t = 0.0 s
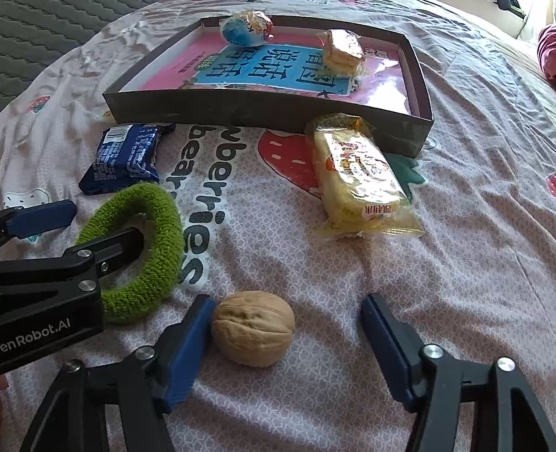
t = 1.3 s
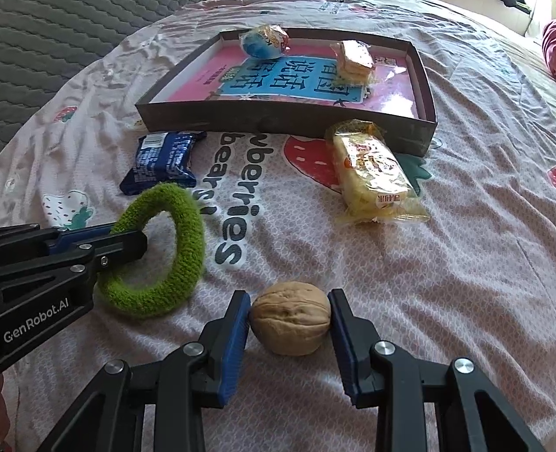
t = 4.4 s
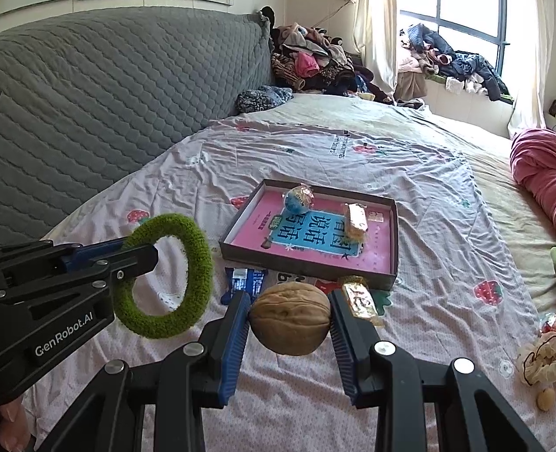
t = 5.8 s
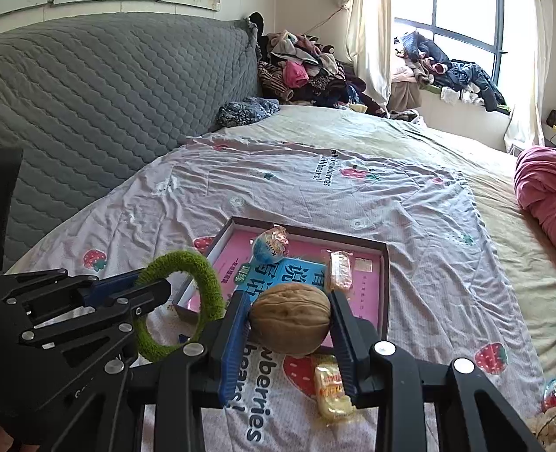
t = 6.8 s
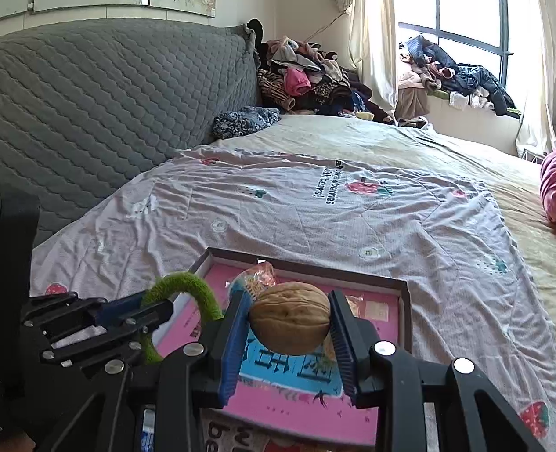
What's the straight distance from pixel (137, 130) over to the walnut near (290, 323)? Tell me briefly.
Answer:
Just about 90 cm.
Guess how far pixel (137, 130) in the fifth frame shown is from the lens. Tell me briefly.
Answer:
78 cm, roughly.
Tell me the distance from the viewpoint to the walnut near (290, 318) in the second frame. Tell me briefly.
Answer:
10 cm or so.
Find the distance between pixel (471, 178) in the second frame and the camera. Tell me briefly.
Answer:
Around 18 cm.
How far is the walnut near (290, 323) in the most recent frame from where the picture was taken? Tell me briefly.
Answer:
10 cm.
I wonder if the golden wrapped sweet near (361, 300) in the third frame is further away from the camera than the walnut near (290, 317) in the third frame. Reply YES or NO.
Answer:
YES
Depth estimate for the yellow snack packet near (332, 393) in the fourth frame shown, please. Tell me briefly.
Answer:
The yellow snack packet near (332, 393) in the fourth frame shown sits about 26 cm away.
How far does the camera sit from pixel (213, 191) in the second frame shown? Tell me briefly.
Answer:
Pixel (213, 191) in the second frame shown sits about 20 cm away.
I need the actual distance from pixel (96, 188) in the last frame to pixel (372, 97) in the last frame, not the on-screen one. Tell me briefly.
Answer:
I get 208 cm.
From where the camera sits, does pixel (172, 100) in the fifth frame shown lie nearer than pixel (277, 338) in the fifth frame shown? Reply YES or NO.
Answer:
NO
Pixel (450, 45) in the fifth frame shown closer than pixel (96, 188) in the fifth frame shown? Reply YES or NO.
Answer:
NO
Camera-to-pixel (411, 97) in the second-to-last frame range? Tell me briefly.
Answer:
216 cm, roughly.
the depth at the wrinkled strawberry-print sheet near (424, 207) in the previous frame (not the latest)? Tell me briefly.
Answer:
Roughly 60 cm.
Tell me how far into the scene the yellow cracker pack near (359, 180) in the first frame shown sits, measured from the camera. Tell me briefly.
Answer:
It's about 13 cm away.
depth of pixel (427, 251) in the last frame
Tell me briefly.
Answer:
Approximately 41 cm.
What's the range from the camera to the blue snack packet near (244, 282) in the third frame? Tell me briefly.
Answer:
Close to 41 cm.
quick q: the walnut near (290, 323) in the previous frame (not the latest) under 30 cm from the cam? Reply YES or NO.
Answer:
YES
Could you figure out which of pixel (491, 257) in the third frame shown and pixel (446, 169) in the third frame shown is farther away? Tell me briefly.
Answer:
The farther one is pixel (446, 169) in the third frame shown.
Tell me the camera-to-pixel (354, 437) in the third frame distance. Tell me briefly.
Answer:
22 cm or so.
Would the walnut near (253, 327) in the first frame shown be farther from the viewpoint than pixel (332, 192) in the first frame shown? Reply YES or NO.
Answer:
NO
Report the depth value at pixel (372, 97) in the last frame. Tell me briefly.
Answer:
The camera is 196 cm from pixel (372, 97) in the last frame.
